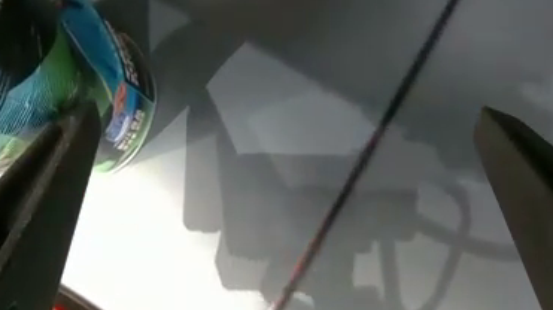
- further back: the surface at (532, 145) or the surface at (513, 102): The surface at (513, 102).
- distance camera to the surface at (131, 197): 0.20 metres.
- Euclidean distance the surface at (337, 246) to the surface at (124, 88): 0.10 metres.
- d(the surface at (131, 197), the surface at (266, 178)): 0.06 metres.
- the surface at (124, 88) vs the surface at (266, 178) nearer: The surface at (124, 88).
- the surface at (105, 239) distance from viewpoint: 0.20 metres.
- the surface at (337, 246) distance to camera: 0.20 metres.
